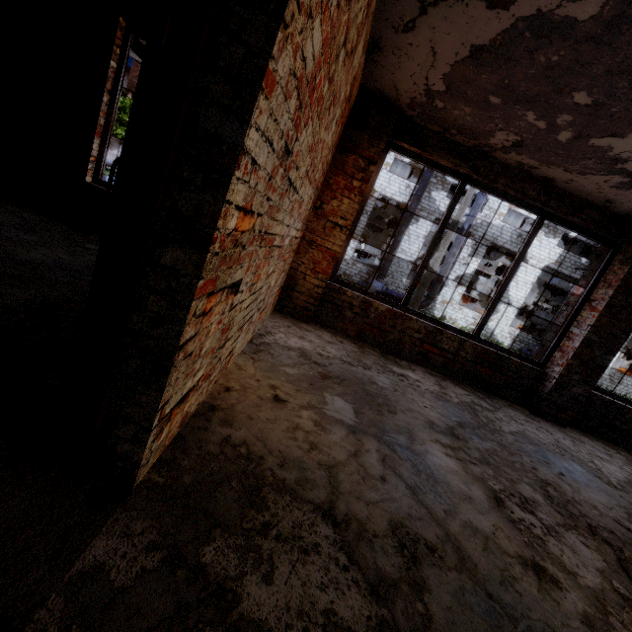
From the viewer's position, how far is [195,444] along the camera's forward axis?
1743mm

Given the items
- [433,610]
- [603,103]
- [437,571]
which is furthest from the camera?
[603,103]

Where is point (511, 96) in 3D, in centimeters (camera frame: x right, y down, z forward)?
(189, -212, 305)

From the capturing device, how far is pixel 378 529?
1696 millimetres

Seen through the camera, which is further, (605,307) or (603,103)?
(605,307)

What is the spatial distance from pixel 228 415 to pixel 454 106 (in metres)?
4.04

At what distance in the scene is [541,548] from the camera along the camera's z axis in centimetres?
208

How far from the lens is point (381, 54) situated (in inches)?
128

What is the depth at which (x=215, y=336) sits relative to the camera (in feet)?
5.74

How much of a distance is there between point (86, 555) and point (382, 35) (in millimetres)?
4182

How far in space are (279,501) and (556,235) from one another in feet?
93.9

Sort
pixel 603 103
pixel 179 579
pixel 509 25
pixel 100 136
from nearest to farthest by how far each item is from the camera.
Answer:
pixel 179 579 → pixel 509 25 → pixel 603 103 → pixel 100 136

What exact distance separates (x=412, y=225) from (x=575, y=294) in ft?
63.3

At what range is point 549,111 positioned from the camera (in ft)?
9.96

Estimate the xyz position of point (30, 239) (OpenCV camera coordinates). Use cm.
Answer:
(-327, -88, 362)

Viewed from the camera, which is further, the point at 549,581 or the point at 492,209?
the point at 492,209

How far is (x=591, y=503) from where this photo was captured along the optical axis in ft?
9.82

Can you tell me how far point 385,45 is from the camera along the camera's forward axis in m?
3.09

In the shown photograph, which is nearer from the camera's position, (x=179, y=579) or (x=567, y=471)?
(x=179, y=579)

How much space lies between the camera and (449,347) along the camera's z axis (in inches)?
201

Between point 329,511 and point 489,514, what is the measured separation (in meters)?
1.29

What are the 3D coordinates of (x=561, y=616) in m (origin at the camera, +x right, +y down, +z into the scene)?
(1.27, 1.56, 1.64)

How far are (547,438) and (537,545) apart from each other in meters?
2.75
